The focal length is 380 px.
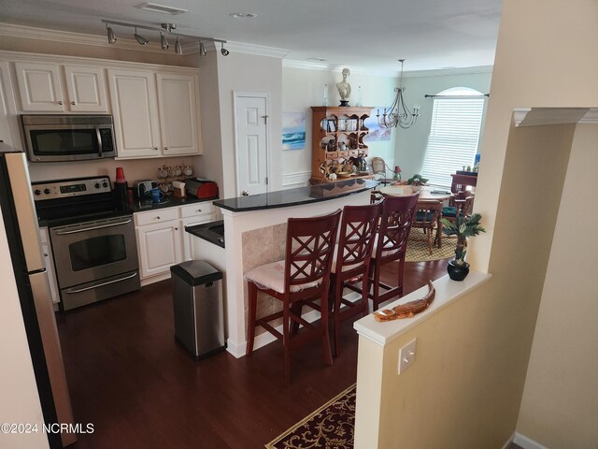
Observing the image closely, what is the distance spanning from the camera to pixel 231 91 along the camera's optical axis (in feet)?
14.1

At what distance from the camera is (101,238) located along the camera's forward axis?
3.71 m

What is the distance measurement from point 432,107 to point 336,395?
20.9 feet

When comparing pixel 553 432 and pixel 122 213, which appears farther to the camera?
pixel 122 213

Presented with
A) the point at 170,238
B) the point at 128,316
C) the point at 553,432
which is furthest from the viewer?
the point at 170,238

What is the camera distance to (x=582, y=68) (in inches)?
56.7

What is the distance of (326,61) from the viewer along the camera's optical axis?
5664 millimetres

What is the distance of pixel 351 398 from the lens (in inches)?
98.2

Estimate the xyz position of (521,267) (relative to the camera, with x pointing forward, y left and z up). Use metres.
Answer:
(2.10, -1.23, -0.24)

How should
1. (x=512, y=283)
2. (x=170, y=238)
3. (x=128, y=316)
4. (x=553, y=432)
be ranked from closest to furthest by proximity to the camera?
(x=512, y=283) → (x=553, y=432) → (x=128, y=316) → (x=170, y=238)

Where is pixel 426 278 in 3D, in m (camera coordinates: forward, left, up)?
(4.53, -1.52, -0.64)

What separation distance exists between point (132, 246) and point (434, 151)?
233 inches

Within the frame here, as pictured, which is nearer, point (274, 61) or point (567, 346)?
point (567, 346)

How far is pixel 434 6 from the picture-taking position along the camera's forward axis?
274 centimetres

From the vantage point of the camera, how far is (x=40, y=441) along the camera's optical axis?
6.18ft

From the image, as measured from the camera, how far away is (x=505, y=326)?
213 centimetres

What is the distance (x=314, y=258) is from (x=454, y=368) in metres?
1.08

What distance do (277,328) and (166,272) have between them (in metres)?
1.80

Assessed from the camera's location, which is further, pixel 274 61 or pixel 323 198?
pixel 274 61

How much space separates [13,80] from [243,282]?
2.72 meters

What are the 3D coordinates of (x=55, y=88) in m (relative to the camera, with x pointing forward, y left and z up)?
(3.54, 2.27, 1.27)

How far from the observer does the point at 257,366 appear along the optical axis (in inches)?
111

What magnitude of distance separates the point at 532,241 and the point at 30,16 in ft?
13.2
